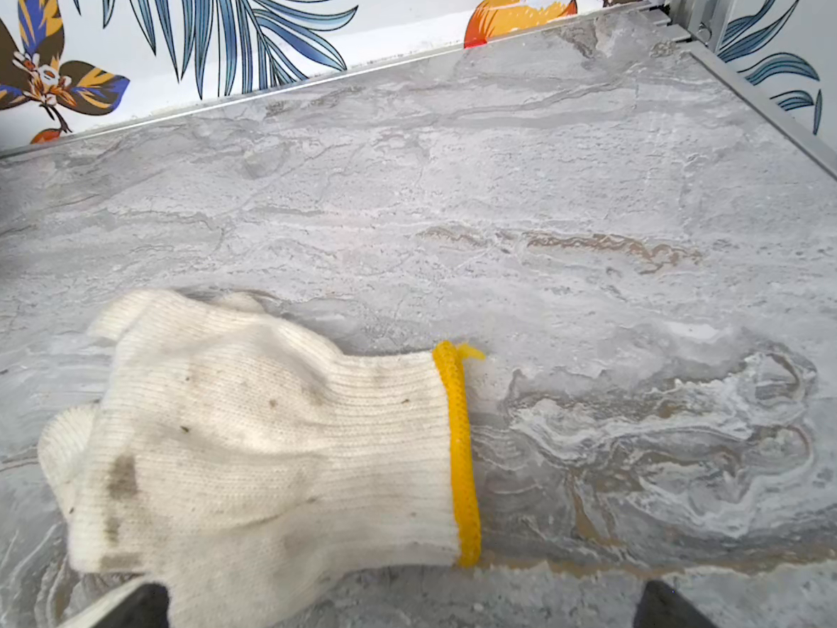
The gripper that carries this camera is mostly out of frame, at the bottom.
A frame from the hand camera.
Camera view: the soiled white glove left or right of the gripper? Left
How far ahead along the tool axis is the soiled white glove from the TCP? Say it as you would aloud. Six centimetres
